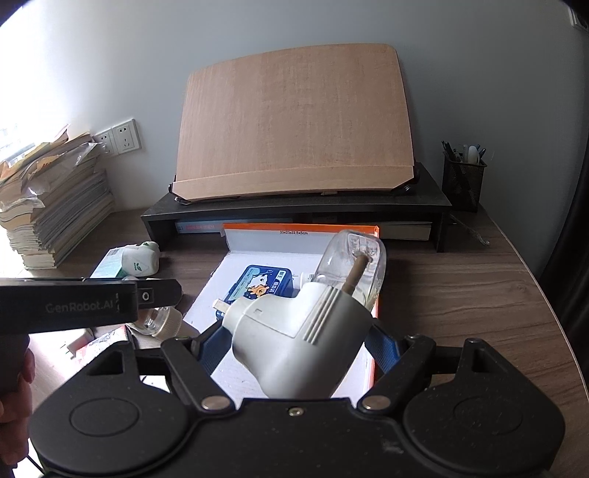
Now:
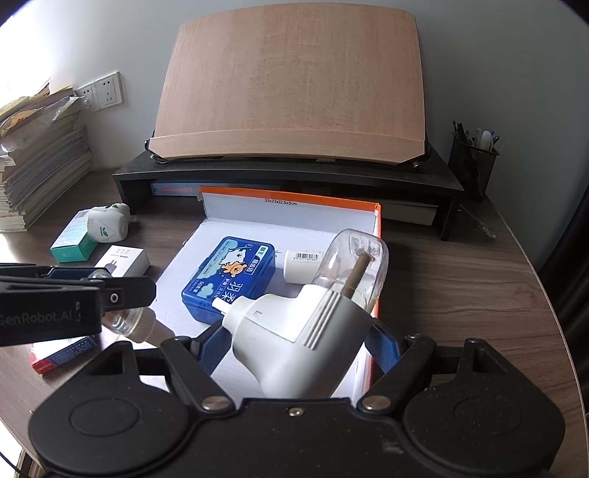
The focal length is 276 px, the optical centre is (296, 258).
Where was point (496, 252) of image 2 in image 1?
[489, 256]
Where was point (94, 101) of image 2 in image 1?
[112, 146]
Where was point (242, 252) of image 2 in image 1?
[264, 277]
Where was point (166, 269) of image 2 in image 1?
[198, 296]
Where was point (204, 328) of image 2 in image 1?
hidden
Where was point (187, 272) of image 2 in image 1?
[218, 297]
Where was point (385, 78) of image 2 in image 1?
[374, 113]
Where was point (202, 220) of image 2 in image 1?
[226, 253]
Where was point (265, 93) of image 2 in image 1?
[271, 137]
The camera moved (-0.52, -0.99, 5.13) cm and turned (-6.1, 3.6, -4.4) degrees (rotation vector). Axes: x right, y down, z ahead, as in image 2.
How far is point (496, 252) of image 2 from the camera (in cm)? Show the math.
In image 1: (489, 256)
Lens distortion: too large to triangulate
Estimated depth ≈ 30.4 cm
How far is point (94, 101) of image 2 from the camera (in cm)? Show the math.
In image 1: (112, 146)
Lens distortion: too large to triangulate
Estimated depth ≈ 45.8 cm
